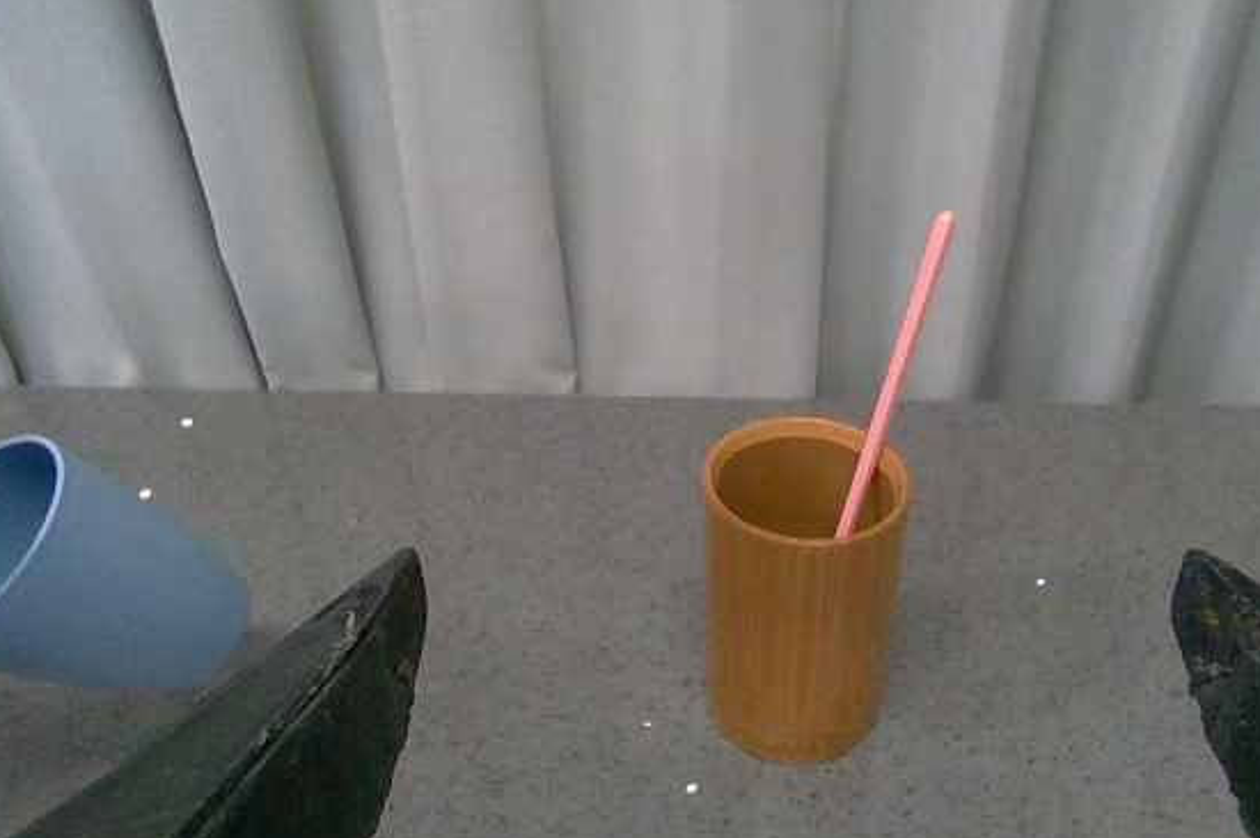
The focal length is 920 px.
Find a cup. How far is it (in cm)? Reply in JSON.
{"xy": [800, 603], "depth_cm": 34.5}
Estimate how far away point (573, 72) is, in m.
0.56
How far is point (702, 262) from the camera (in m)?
0.59
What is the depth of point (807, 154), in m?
0.57
